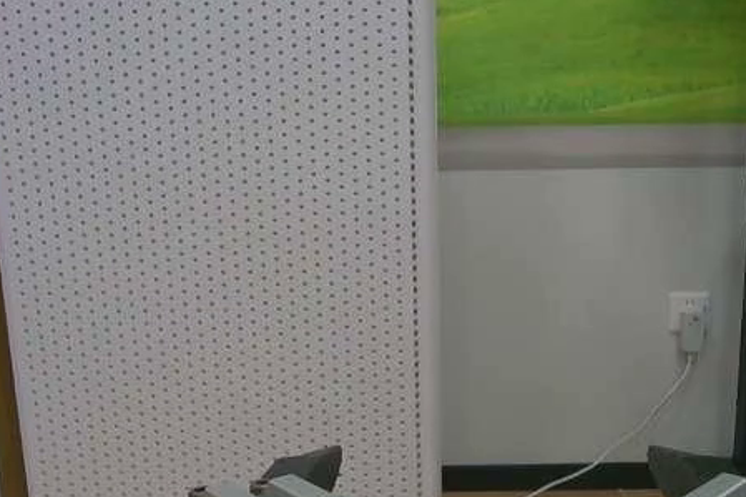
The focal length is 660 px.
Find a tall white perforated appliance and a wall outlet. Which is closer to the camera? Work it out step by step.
Tall white perforated appliance: pixel (206, 70), depth ≈ 79.8 cm
Wall outlet: pixel (683, 300), depth ≈ 138.0 cm
Depths: 79.8 < 138.0
Answer: tall white perforated appliance
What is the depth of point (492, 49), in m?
1.298
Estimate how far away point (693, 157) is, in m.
1.337
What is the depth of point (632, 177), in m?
1.343
